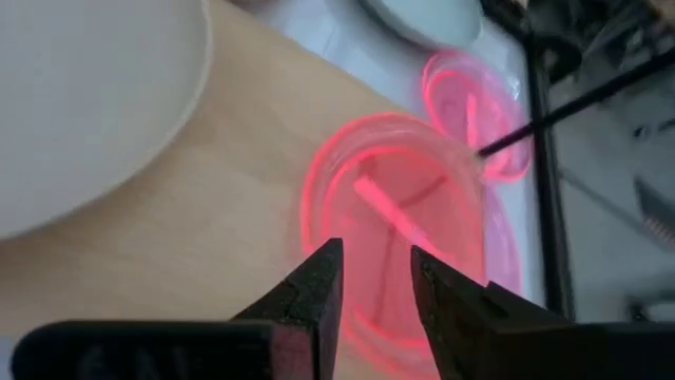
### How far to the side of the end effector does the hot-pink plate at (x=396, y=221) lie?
My estimate is 0.024 metres right.

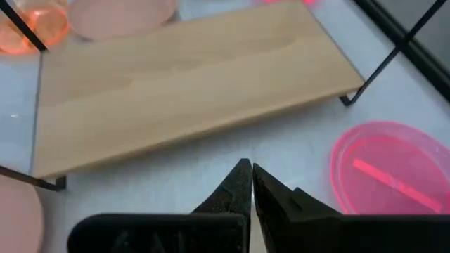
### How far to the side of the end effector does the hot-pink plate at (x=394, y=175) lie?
My estimate is 0.191 metres right.

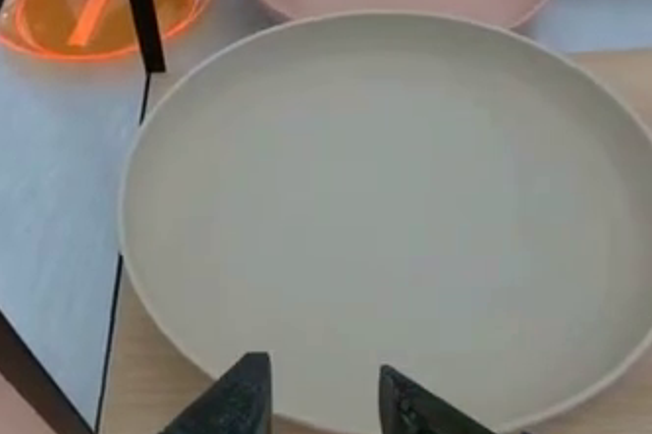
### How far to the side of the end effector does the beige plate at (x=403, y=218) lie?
My estimate is 0.050 metres right.

